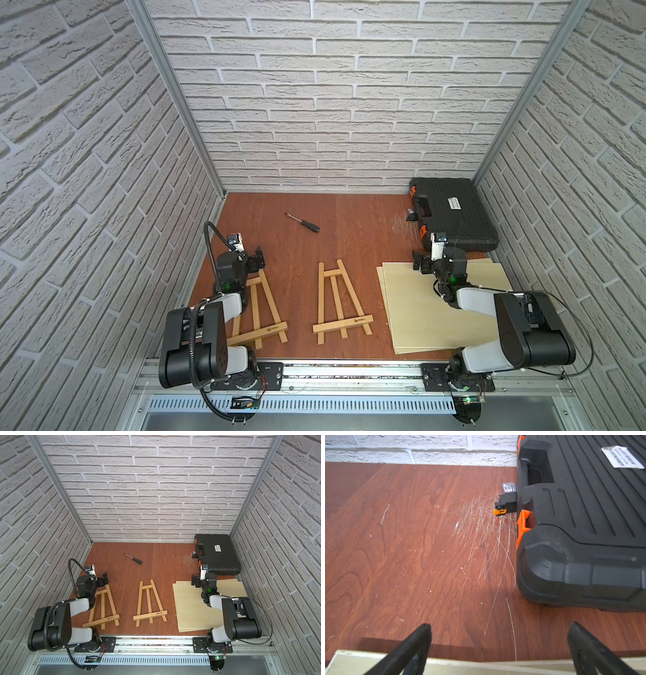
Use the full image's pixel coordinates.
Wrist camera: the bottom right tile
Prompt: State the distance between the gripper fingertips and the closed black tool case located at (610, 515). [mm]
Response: 142mm.

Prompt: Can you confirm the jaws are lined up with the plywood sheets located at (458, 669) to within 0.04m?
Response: No.

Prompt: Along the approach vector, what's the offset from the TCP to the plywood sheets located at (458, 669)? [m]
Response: Around 0.010m forward.

